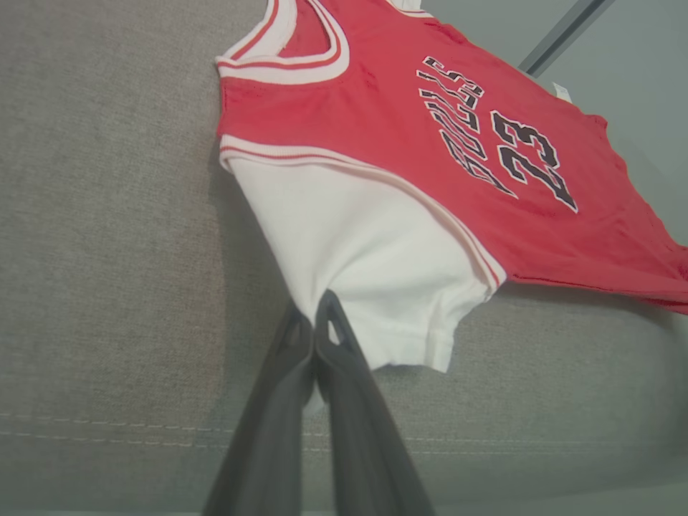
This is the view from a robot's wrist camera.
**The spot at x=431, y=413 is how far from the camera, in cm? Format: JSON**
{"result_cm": 18.1}

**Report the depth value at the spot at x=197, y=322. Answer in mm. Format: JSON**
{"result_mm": 146}

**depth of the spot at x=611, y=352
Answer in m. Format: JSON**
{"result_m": 0.267}

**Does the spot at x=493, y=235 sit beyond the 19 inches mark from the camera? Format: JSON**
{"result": false}

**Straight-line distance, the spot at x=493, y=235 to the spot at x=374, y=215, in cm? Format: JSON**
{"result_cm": 10.8}

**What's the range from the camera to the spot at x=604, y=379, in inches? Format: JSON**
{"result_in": 10.0}

